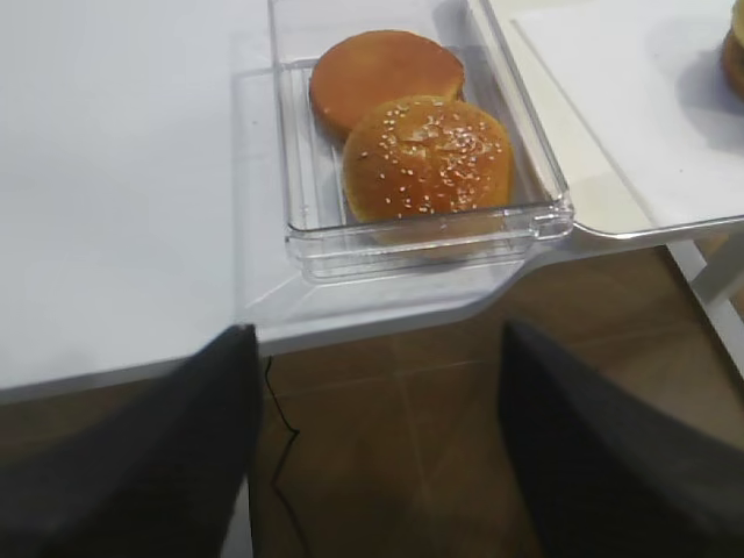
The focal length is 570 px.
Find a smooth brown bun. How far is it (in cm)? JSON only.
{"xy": [373, 69], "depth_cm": 35.6}
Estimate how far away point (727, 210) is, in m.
0.32
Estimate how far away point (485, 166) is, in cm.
29.0
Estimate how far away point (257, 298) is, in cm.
29.5
